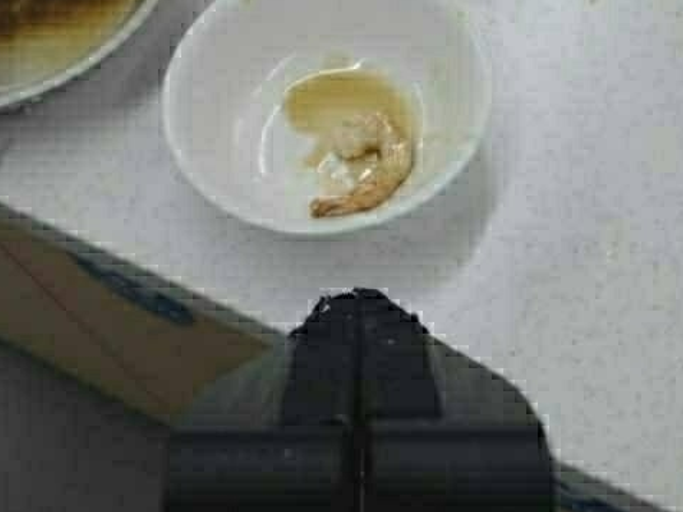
Tell me how far into the scene the surface at (x=236, y=3) sits, measured from the camera.
Around 0.438 m.

What's the straight distance from the surface at (x=2, y=194) over to the surface at (x=236, y=3)?
Best guess: 0.150 m.

how far between the surface at (x=46, y=114) and the surface at (x=350, y=140)
Best guess: 0.160 m.

What's the distance to the surface at (x=120, y=256) from the camera position?
It's 0.443 m away.

distance camera the surface at (x=350, y=140)
0.433 m from the camera.

From this vantage point, how far off is the surface at (x=66, y=112)?
The depth is 0.474 m.

Depth of the surface at (x=552, y=5) from the viewer?
Roughly 0.454 m from the viewpoint.

